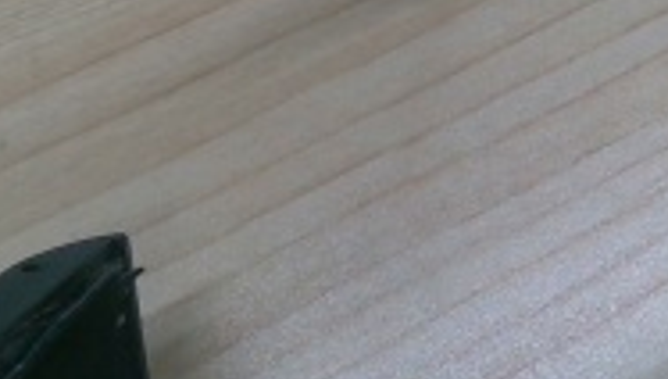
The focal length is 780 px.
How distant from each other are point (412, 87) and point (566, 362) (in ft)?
0.155

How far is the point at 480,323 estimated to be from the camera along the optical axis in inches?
3.93

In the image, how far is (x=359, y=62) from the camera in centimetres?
12.2

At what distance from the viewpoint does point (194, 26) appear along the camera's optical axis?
12.9 centimetres

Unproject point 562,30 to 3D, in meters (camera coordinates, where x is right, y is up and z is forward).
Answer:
(0.036, 0.025, 0.120)

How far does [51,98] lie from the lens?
0.126m

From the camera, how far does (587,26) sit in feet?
0.392

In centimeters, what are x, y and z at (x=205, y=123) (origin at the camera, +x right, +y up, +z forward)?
(-1.9, 1.0, 12.0)

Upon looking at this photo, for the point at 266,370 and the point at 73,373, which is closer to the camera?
the point at 73,373

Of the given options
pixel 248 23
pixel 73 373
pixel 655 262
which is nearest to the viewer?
pixel 73 373

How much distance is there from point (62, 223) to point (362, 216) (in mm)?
43

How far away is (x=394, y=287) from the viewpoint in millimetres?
104

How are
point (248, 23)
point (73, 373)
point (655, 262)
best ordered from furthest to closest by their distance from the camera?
point (248, 23)
point (655, 262)
point (73, 373)

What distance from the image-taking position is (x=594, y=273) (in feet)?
0.330

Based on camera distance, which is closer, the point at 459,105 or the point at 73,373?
the point at 73,373

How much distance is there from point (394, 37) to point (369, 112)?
0.57 inches

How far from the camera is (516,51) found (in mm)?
119

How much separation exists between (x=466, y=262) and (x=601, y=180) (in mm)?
23

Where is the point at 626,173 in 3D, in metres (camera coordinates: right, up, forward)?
(0.042, 0.002, 0.107)

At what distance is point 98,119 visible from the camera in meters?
0.123

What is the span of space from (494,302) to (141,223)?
0.051 m

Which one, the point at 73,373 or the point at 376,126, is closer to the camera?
the point at 73,373

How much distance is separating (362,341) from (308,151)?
0.030 meters
